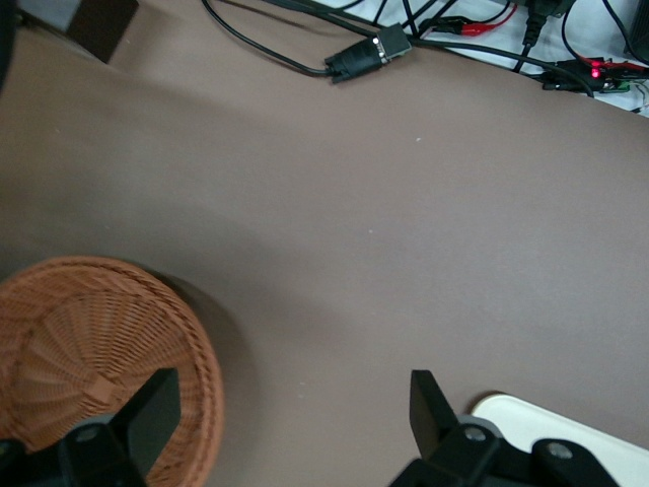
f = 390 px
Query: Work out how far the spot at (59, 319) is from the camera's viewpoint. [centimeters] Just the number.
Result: 43.9
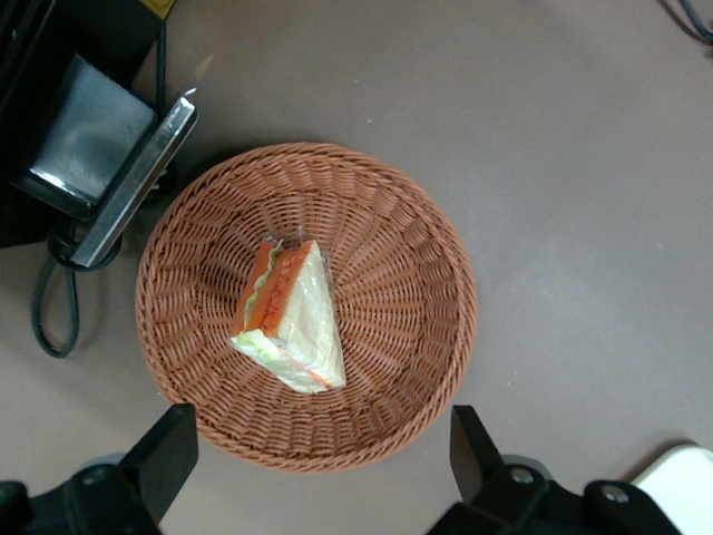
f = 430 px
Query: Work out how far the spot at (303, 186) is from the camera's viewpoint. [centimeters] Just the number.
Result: 38.5
